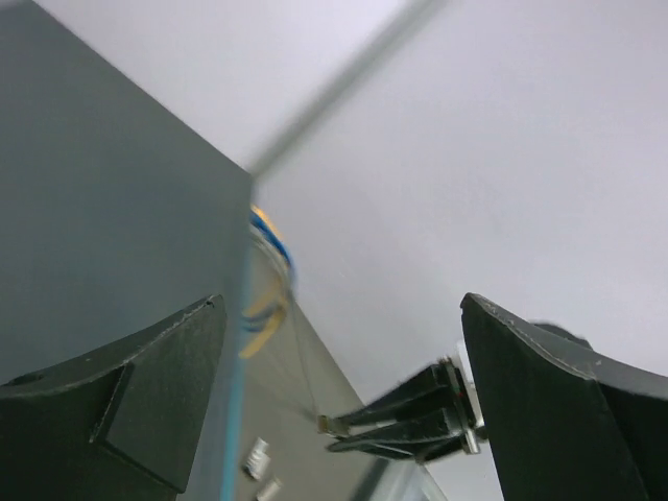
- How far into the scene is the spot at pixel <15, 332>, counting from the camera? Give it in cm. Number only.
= 21.1
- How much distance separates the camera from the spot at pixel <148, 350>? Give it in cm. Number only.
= 9.3
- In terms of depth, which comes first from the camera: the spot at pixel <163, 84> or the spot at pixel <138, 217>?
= spot at pixel <138, 217>
